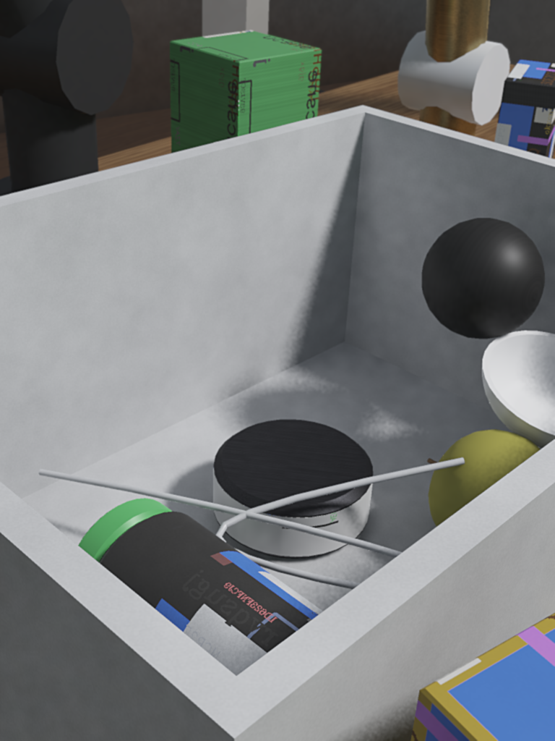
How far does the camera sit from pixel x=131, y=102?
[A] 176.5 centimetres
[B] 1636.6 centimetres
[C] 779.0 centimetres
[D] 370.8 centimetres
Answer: [D]
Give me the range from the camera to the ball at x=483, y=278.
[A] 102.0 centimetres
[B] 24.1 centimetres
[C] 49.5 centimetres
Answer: [C]
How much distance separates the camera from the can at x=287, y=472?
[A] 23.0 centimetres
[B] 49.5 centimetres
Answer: [B]
